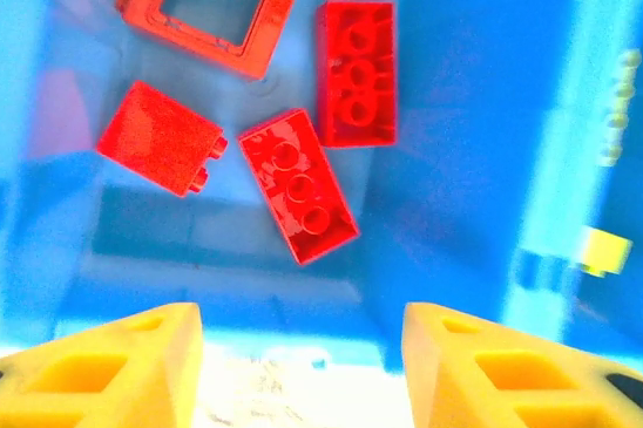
Question: Is the fingertip distance to the studded brick at x=298, y=183 shorter than 60 mm? (Y/N)
Answer: N

